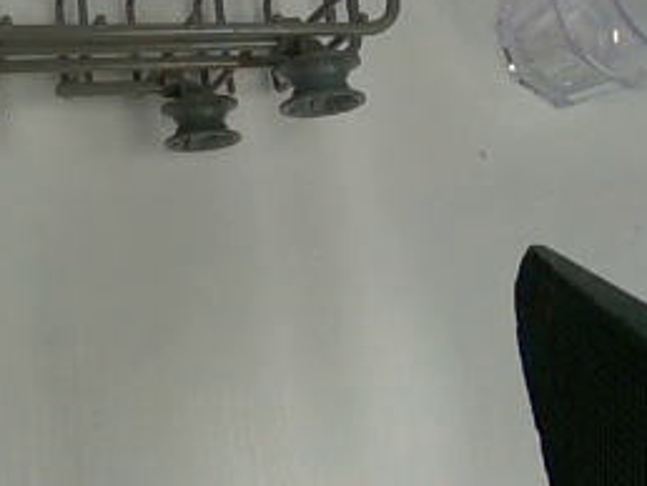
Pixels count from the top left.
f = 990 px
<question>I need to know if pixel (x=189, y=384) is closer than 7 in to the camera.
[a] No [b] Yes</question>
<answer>[a] No</answer>
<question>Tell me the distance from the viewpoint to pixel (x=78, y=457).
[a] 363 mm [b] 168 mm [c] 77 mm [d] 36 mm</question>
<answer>[a] 363 mm</answer>
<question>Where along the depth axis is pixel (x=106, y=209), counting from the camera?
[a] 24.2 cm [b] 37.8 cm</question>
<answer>[b] 37.8 cm</answer>
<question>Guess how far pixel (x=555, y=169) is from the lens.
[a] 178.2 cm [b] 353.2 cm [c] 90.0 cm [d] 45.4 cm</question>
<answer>[d] 45.4 cm</answer>
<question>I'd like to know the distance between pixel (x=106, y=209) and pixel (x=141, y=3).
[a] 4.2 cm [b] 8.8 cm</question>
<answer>[b] 8.8 cm</answer>
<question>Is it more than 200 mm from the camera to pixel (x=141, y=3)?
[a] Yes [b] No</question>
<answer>[a] Yes</answer>
